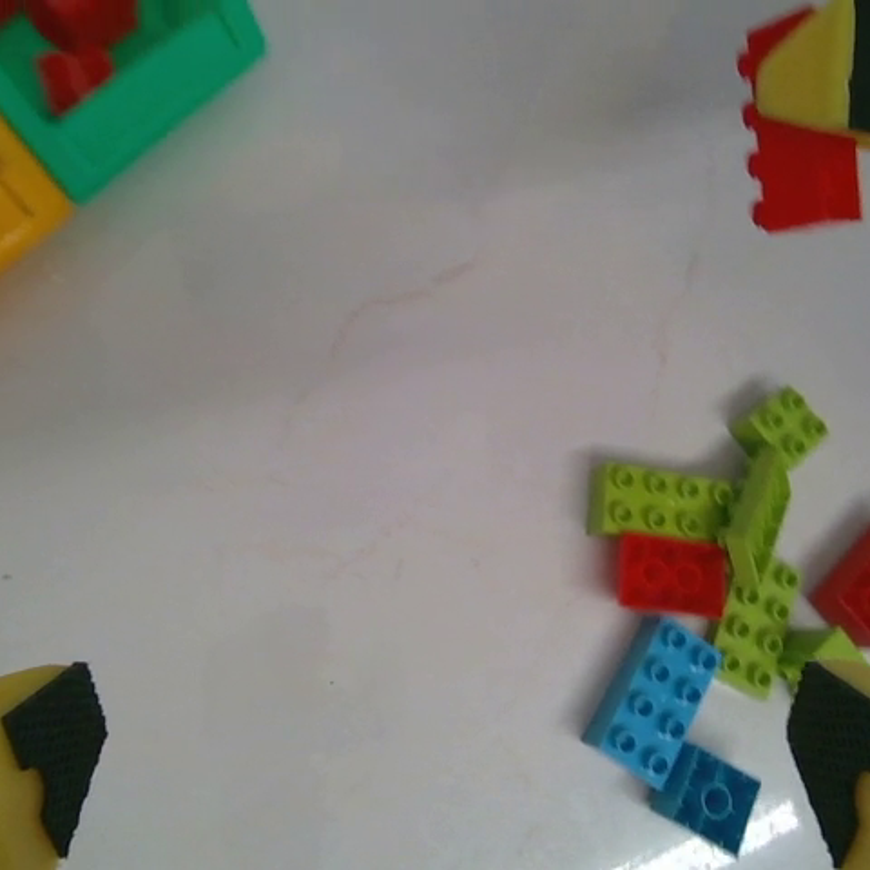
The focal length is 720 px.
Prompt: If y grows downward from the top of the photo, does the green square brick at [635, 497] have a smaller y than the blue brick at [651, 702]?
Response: yes

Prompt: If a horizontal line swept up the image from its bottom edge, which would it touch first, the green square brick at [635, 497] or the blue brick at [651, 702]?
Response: the blue brick

